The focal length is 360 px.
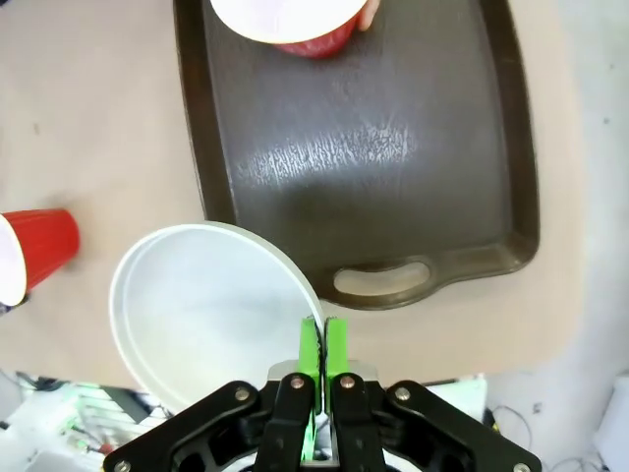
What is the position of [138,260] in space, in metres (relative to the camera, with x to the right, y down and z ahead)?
(-0.091, 0.008, 0.168)

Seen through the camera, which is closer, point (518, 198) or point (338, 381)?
point (338, 381)

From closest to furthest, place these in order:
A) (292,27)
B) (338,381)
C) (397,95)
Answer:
(338,381) → (292,27) → (397,95)

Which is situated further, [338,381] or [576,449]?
[576,449]

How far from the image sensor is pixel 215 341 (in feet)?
0.647

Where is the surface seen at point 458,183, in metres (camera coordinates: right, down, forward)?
(0.124, -0.052, 0.289)

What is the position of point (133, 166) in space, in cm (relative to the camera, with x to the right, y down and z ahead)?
(-18.4, -7.8, 32.2)

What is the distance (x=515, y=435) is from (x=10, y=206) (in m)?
1.950

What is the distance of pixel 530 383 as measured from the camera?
1.259 meters

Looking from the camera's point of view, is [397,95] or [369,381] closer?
[369,381]

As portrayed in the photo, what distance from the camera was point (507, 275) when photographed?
1.003 ft

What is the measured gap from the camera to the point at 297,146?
296 mm

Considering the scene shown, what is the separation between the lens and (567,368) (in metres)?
1.220

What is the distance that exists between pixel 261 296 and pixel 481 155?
0.224 meters

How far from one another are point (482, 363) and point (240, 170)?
0.310m

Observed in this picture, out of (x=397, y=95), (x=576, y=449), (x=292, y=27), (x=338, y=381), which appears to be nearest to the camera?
(x=338, y=381)

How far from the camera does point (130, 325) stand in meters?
0.182

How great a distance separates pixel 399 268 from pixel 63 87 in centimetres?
41.7

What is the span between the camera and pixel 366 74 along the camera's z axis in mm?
273

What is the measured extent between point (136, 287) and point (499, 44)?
0.327 meters

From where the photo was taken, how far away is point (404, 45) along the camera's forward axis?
262 millimetres

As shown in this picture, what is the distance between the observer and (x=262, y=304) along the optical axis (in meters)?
0.179

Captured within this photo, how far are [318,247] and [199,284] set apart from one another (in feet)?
0.504
